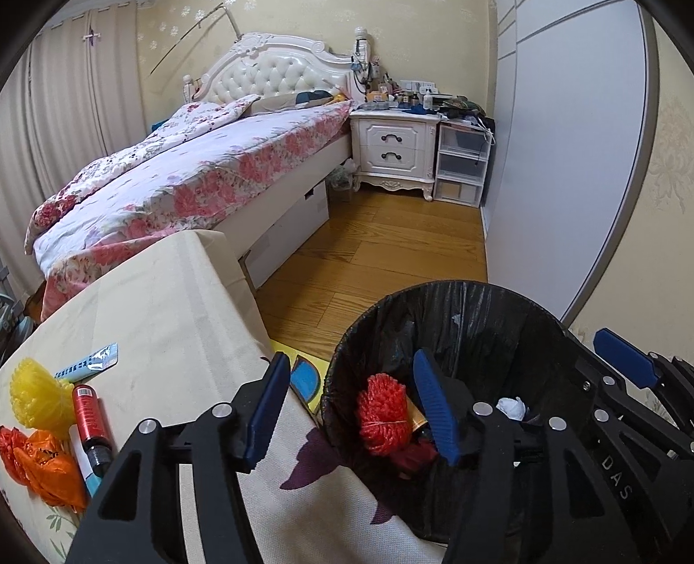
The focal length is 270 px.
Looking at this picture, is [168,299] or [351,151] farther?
[351,151]

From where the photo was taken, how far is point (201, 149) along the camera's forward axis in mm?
810

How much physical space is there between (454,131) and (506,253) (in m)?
0.922

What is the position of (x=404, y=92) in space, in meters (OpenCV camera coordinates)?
(0.382, -1.283, 1.472)

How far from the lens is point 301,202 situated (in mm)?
1216

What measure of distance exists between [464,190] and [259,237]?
4.202 feet

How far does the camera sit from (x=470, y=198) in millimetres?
1547

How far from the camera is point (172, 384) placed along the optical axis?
140mm

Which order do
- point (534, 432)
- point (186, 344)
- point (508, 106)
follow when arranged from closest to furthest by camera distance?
point (534, 432)
point (186, 344)
point (508, 106)

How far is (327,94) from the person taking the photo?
5.081 feet

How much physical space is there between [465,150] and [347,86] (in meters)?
0.949

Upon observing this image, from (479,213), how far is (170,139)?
1.873m

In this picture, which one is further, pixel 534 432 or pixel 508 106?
pixel 508 106

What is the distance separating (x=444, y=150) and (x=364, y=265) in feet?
2.988

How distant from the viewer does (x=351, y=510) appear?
0.089m

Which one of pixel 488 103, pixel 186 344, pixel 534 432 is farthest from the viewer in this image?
pixel 488 103

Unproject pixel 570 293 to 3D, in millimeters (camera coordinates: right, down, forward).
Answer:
(391, 17, 353)

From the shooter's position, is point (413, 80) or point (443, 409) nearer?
point (443, 409)

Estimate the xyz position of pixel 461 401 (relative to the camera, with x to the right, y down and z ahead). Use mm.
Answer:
(38, 39, 78)

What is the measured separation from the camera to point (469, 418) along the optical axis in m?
0.069

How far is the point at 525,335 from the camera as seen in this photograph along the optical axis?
25.7cm

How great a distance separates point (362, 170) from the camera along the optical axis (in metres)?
1.631

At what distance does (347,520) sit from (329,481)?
0.072 feet
